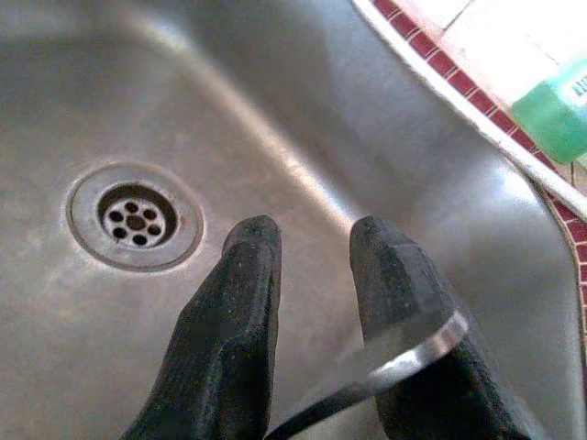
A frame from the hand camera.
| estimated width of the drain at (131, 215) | 8.8 centimeters |
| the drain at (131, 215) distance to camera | 25.9 centimeters |
